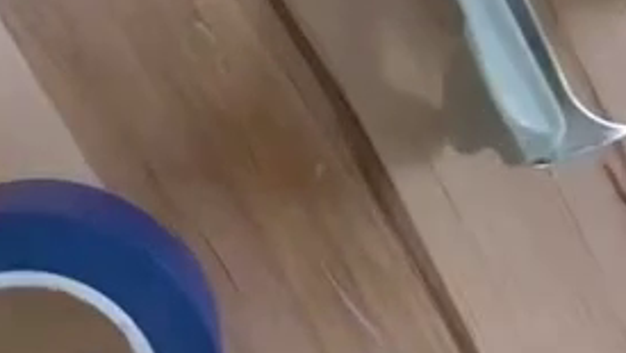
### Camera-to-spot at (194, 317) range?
That's 0.104 m.

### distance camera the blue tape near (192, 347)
Somewhere near 0.105 m.

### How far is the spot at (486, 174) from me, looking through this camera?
Roughly 0.139 m from the viewpoint.

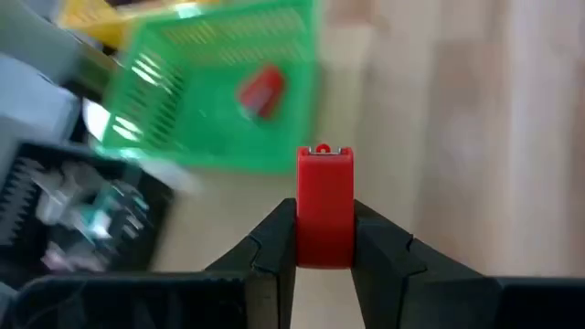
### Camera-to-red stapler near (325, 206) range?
That's 0.086 m.

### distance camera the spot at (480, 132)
Somewhere near 0.180 m.

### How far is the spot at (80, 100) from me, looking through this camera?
Roughly 0.300 m from the viewpoint.

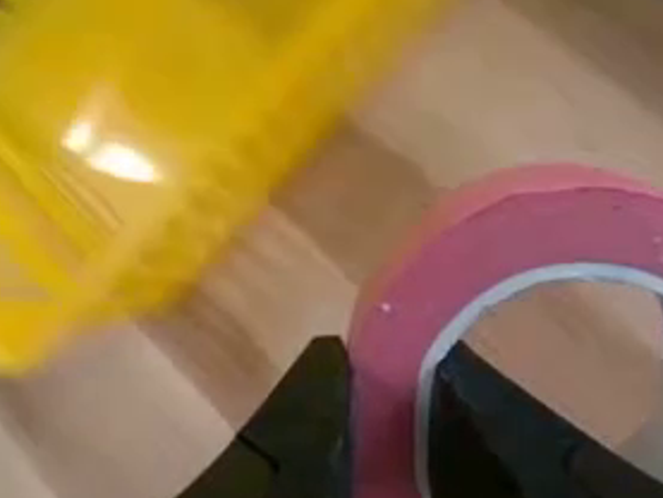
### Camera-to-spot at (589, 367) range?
That's 0.164 m.

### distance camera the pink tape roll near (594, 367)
Somewhere near 0.164 m.

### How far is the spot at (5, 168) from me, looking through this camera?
Roughly 0.191 m from the viewpoint.

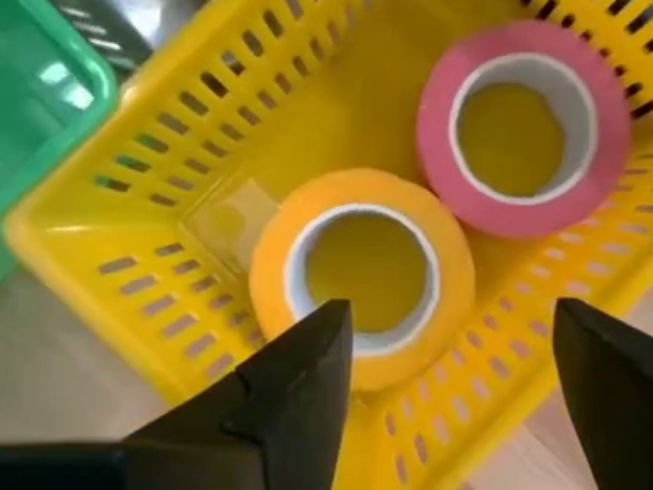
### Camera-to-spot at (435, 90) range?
That's 0.146 m.

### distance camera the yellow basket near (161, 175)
Somewhere near 0.156 m.

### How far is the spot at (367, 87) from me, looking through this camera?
Roughly 0.171 m from the viewpoint.

